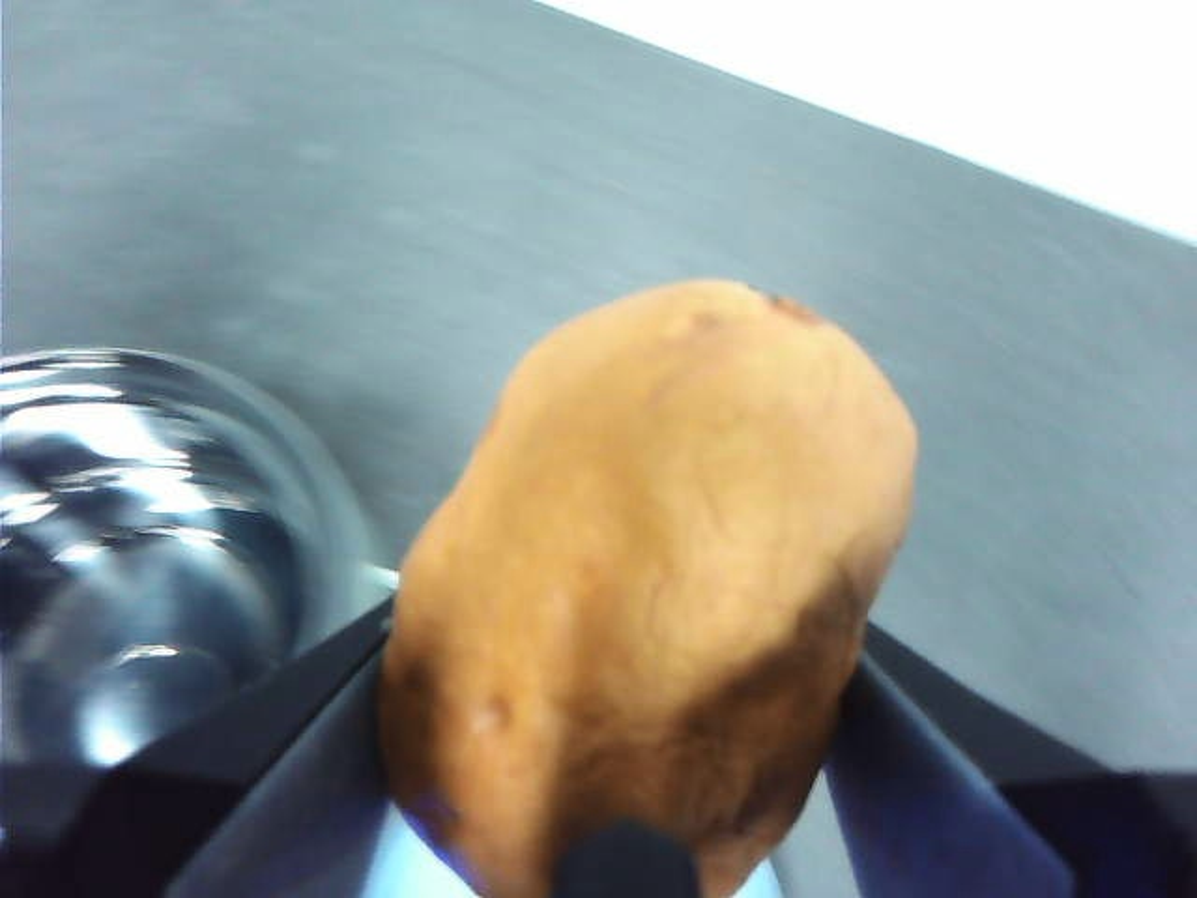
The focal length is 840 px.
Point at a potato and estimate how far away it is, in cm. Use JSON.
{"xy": [646, 590], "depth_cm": 7.9}
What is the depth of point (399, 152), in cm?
58.1
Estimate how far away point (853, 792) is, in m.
0.114
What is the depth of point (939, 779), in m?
0.092
